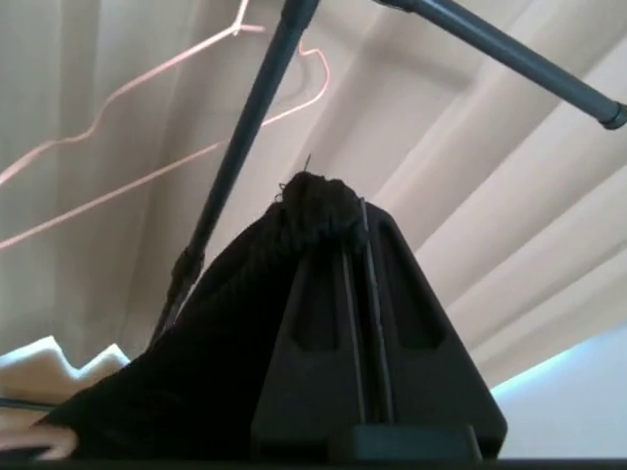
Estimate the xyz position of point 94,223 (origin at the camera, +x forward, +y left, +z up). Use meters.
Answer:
(0.748, 0.391, 0.020)

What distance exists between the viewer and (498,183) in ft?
2.208

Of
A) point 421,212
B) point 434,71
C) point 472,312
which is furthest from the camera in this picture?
point 472,312

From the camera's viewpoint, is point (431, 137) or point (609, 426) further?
point (609, 426)

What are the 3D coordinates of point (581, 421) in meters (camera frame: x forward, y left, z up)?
(1.036, -0.680, -0.472)

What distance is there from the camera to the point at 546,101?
0.576 meters

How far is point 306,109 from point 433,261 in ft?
1.290

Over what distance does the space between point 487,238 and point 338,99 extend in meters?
0.385

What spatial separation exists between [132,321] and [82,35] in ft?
2.293

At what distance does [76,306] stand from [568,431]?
4.074 ft

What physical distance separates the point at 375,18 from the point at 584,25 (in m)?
0.259

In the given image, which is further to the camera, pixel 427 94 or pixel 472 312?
pixel 472 312

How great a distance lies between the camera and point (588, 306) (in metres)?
0.933

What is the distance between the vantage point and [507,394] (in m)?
1.233

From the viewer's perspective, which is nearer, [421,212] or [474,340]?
[421,212]

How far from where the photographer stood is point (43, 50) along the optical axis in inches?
21.74

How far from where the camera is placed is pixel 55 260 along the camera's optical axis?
83.1 cm

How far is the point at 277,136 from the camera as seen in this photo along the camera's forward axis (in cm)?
63.0

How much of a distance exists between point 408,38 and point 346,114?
0.432 feet

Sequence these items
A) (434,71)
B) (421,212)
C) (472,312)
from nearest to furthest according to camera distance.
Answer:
(434,71)
(421,212)
(472,312)

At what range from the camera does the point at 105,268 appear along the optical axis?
2.784ft

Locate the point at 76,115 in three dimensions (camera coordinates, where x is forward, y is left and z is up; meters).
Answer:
(0.609, 0.347, 0.175)

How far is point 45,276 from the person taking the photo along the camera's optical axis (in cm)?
86.9
